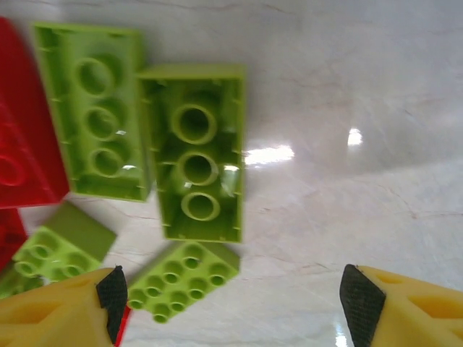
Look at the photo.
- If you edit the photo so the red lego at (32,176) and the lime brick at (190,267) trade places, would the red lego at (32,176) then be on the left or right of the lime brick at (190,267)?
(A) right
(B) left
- A
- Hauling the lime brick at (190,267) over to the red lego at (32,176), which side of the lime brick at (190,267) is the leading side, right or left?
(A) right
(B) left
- B
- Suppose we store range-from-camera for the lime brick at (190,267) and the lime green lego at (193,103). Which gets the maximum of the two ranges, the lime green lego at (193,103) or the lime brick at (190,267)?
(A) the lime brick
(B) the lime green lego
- A
